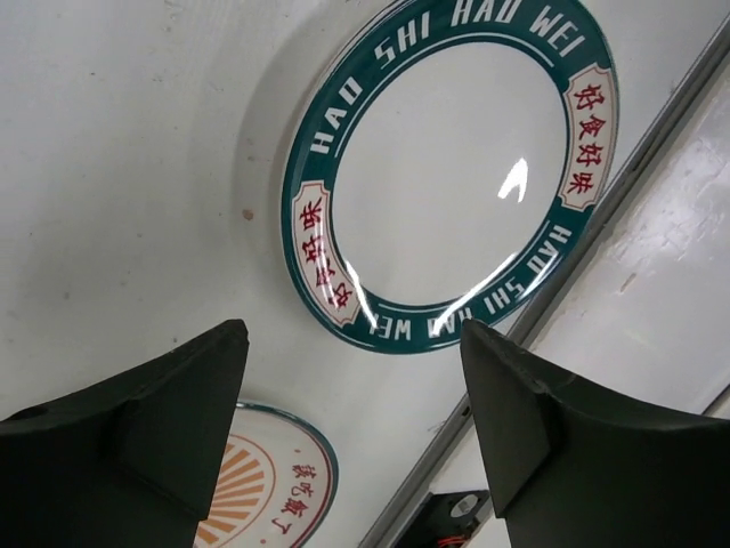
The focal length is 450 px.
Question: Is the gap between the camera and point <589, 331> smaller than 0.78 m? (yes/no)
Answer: Yes.

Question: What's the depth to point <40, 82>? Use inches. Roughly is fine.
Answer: It's 5 in away.

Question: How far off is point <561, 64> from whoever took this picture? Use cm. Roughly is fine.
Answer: The depth is 20 cm.

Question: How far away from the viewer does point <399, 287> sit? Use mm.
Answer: 240 mm.

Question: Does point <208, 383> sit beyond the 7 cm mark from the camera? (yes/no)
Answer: Yes.

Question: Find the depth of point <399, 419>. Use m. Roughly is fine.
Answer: Close to 0.31 m.

